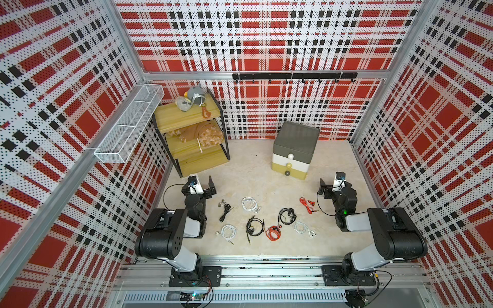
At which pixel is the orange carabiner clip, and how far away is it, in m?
(206, 115), 0.868 m
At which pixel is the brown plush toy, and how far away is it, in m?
(207, 134), 0.898 m
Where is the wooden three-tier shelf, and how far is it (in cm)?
(197, 141), 95.5 cm
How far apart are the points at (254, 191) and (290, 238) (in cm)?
29.2
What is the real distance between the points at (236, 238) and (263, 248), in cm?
12.8
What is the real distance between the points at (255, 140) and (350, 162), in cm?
61.3
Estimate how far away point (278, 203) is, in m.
0.96
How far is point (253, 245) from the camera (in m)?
0.83
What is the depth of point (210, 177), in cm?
87.3
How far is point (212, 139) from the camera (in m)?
0.88
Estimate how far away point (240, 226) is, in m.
0.89
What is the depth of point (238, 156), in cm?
116.4
